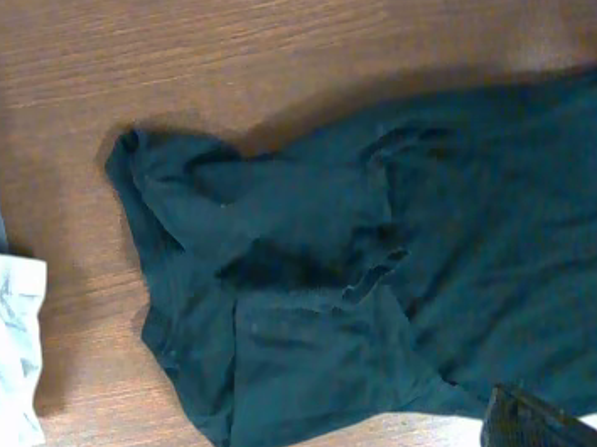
Tell me the gap between the fingertips and the dark cloth at (500, 233). (in inches)

14.8

